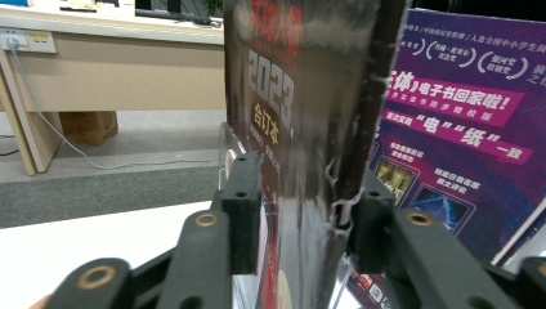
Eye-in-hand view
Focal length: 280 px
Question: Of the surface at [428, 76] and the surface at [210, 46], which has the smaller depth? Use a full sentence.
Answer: Between the surface at [428, 76] and the surface at [210, 46], the one that comes first in depth is the surface at [428, 76].

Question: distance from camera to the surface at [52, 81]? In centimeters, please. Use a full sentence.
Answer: The photo places the surface at [52, 81] at a depth of 120.7 centimetres.

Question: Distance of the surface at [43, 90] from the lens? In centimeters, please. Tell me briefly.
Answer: The surface at [43, 90] sits 121.3 centimetres from the camera.

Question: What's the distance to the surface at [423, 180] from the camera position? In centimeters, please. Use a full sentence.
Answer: From the viewpoint of this photo, the surface at [423, 180] is 23.2 centimetres away.

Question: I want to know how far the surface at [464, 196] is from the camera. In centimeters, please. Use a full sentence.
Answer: The estimated depth of the surface at [464, 196] from the camera is 20.5 centimetres.

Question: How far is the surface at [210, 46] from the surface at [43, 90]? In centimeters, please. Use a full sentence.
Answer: In the real scene, the surface at [210, 46] and the surface at [43, 90] are separated by 76.1 centimetres, point to point.

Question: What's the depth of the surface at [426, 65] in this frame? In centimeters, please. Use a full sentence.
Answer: Measured from the camera, the surface at [426, 65] is 23.1 centimetres away.

